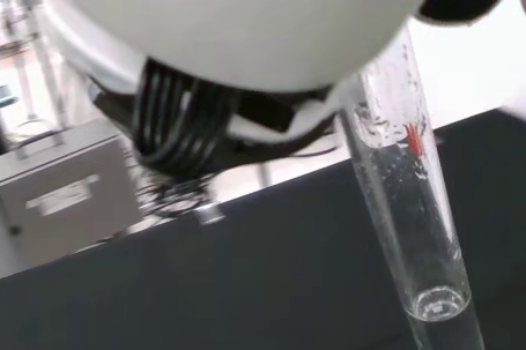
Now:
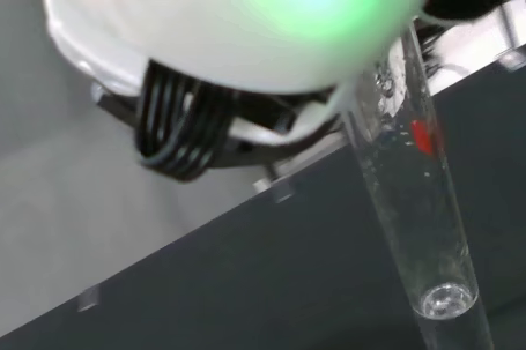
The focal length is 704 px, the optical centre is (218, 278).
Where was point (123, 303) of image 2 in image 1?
out of view
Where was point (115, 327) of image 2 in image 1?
out of view
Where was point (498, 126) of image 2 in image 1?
[181, 269]
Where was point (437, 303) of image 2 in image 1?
moved
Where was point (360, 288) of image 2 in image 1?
out of view
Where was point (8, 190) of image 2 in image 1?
out of view
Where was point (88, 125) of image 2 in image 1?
out of view
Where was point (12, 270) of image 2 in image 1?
out of view
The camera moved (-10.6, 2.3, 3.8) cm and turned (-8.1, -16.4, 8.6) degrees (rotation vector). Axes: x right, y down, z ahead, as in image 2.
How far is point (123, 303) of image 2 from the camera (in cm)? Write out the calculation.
Same point in image 1: out of view, so can't triangulate
Estimated depth ≈ 79.2 cm
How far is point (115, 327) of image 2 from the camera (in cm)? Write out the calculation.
Same point in image 1: out of view, so can't triangulate
Estimated depth ≈ 76.5 cm
